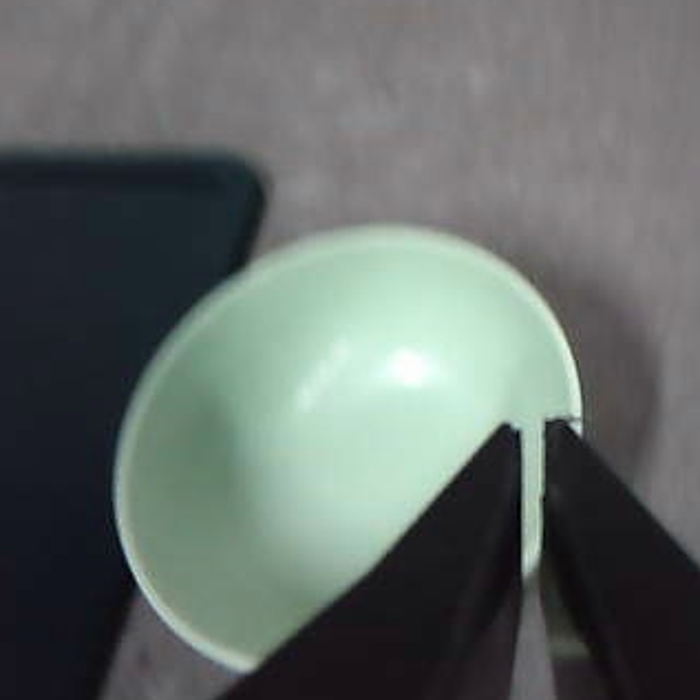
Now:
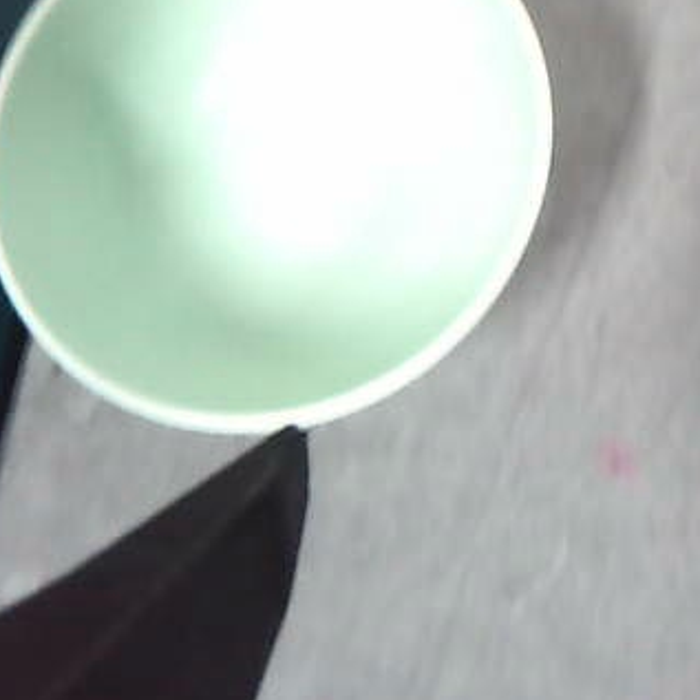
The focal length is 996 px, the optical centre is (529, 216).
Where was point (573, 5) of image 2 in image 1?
[595, 329]
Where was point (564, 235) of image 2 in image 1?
hidden
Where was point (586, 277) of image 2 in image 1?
hidden
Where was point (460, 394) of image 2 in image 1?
hidden
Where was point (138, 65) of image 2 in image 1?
[242, 385]
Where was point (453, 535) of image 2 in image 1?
out of view
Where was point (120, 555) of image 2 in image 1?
on the gripper
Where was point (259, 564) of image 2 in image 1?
on the gripper
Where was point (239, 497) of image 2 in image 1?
on the gripper
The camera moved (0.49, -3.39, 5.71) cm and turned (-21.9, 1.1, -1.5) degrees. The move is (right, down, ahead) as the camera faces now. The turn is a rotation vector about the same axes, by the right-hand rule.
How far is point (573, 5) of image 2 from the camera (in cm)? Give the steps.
Match in image 1: (595, 329)
Lens distortion: small
Corrected for the turn = (595, 329) rotated by (21.9, -1.1, 1.5) degrees = (579, -57)
Shift in y = -57 - 5 = -62 px
Pixels from centre = -57 - 216 = -273 px
Depth = (focal length × move down - pixels from centre × move ahead) / shift = (996 × (-3.39) - (-273) × 5.71) / (-62) = (-3376.44 - (-1558.83)) / (-62) = -1817.61 / (-62) = 29.3 cm
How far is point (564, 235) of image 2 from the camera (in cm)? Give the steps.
Match in image 1: hidden, so can't triangulate
Depth ≈ 27.7 cm
